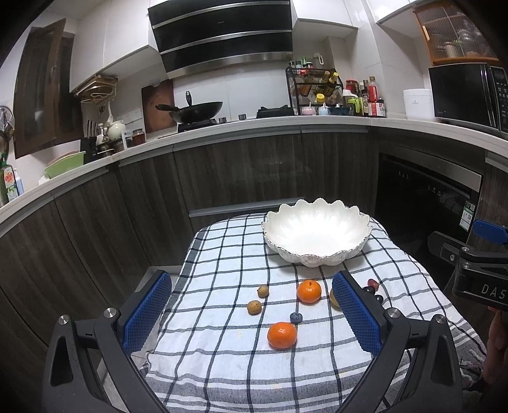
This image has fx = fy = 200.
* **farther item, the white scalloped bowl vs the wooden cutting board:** The wooden cutting board.
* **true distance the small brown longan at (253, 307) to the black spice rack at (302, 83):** 48 inches.
